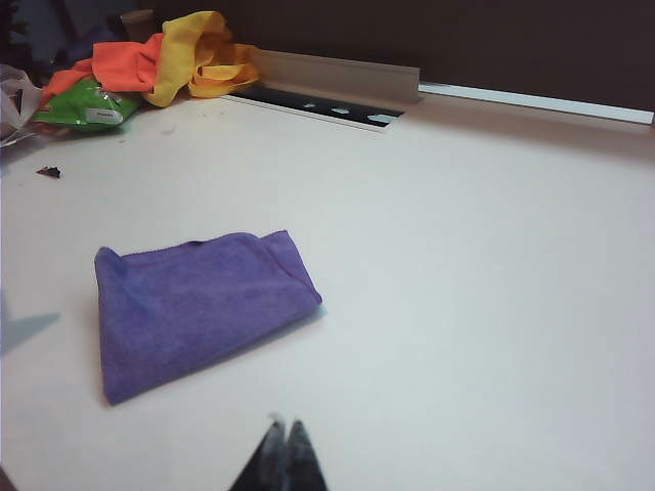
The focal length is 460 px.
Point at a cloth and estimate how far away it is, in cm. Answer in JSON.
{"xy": [195, 306], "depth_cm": 38.6}
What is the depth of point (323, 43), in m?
0.806
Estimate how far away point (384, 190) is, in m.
0.540
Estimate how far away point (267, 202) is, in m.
0.549
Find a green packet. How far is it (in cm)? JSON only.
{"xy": [86, 105], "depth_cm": 75.8}
